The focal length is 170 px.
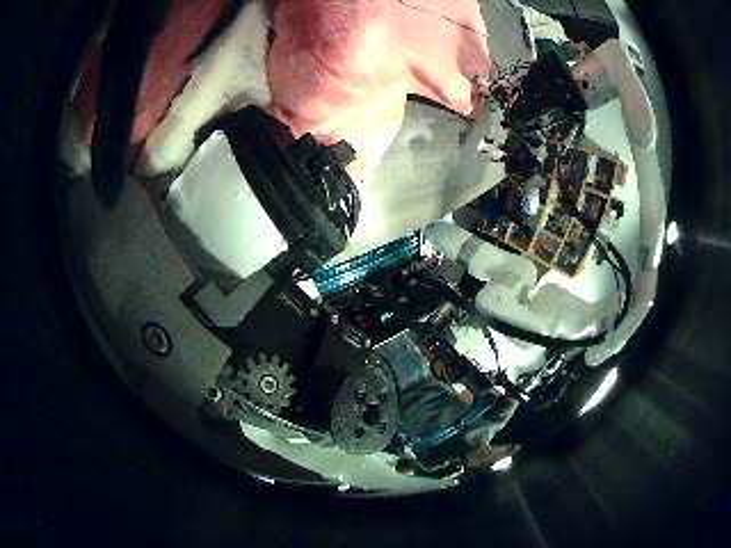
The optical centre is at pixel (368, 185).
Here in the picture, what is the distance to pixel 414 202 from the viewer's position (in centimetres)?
31.4

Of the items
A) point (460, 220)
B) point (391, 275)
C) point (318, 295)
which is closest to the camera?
point (318, 295)

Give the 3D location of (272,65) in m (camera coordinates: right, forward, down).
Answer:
(-0.102, 0.146, -0.129)

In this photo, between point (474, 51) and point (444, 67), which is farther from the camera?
point (474, 51)

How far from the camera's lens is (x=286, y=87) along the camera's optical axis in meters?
0.15

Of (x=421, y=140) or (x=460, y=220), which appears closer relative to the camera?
(x=421, y=140)

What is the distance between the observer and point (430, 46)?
0.681ft

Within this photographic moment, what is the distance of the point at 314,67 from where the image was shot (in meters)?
0.14

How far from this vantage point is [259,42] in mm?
135

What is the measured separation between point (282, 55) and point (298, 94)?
0.05 metres

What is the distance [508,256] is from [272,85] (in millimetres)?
534

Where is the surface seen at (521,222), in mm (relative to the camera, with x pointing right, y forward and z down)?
(1414, 1225, 348)

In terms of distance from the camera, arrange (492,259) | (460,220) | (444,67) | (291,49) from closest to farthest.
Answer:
(291,49) → (444,67) → (492,259) → (460,220)

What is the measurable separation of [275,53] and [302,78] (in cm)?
5.0

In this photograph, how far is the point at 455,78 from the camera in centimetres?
25.0

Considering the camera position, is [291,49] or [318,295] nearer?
[291,49]

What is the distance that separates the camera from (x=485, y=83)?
0.27 m

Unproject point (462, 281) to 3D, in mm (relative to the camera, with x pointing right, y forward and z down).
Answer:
(1565, 2401, 1615)

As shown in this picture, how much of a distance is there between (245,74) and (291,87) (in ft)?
0.21

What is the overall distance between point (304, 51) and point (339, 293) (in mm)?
516

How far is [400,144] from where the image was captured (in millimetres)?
264

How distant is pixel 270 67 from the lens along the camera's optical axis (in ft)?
0.49

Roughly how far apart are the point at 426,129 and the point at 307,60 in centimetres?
21.3
